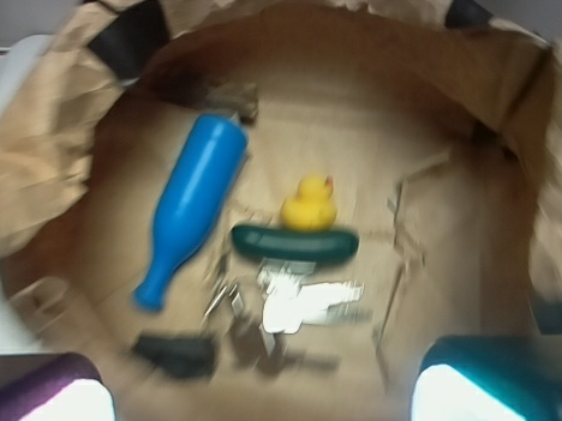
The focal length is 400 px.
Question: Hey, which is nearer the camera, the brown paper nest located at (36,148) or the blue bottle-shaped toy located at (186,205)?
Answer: The brown paper nest is the nearer one.

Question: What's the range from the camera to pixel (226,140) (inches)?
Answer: About 8.6 inches.

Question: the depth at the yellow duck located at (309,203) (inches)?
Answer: Approximately 8.9 inches.

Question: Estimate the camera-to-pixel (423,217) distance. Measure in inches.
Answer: Approximately 9.7 inches.

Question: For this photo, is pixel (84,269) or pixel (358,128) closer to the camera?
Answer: Pixel (84,269), I think.

